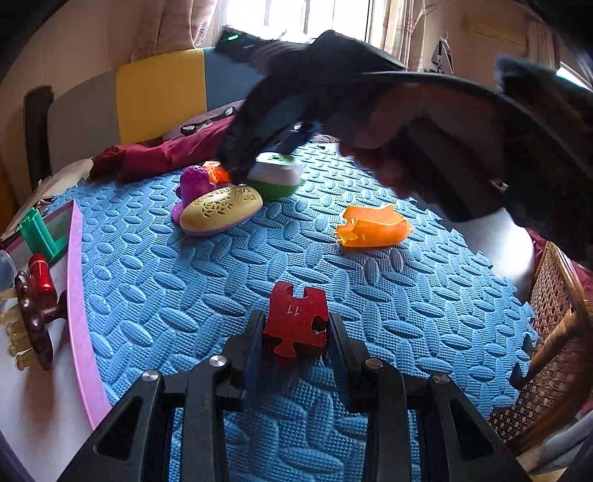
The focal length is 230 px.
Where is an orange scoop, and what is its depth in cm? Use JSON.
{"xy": [373, 228], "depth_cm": 17.5}
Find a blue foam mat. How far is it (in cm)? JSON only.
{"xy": [156, 282], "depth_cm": 14.5}
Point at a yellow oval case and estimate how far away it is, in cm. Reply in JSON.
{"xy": [221, 210], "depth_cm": 17.2}
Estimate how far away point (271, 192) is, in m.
0.222
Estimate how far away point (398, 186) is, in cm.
12.6
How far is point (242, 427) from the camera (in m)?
0.086
